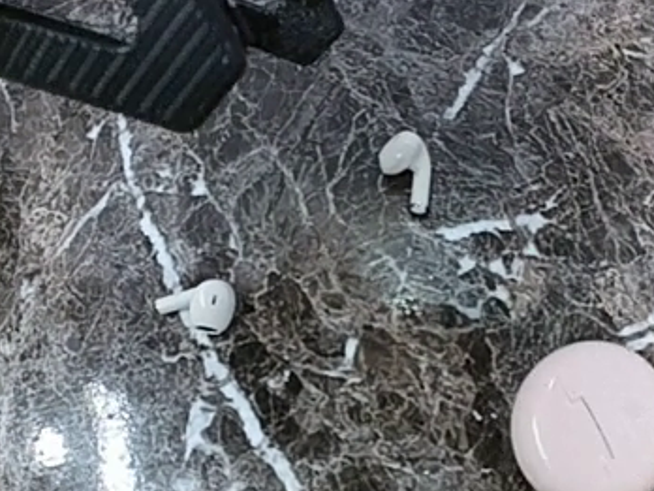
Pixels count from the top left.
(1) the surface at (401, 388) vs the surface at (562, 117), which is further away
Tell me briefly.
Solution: The surface at (562, 117), by depth.
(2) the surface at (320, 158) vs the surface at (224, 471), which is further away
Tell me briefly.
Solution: The surface at (320, 158), by depth.
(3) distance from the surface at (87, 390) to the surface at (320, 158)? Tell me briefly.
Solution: About 12.2 centimetres apart.
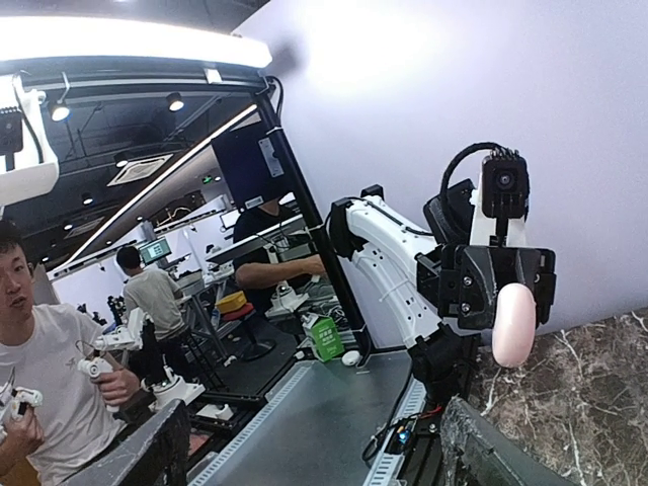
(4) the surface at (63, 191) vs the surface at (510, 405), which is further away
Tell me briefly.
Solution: The surface at (63, 191), by depth.
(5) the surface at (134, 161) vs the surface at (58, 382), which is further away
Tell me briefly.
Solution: The surface at (134, 161), by depth.
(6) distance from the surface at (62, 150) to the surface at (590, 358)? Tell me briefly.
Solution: About 534.9 centimetres apart.
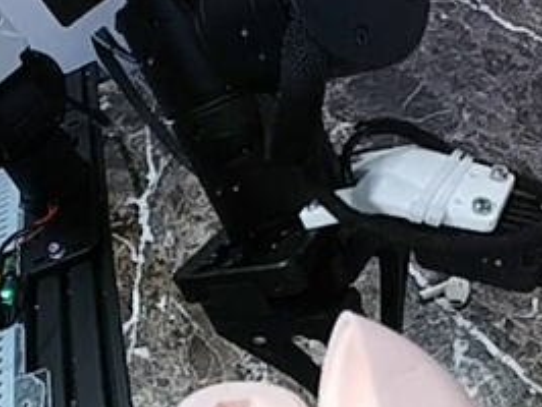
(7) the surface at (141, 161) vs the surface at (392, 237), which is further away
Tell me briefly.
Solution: The surface at (141, 161), by depth.
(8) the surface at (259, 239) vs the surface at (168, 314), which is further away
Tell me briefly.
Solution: The surface at (168, 314), by depth.
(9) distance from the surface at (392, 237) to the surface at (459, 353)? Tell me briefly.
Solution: About 17.5 centimetres apart.
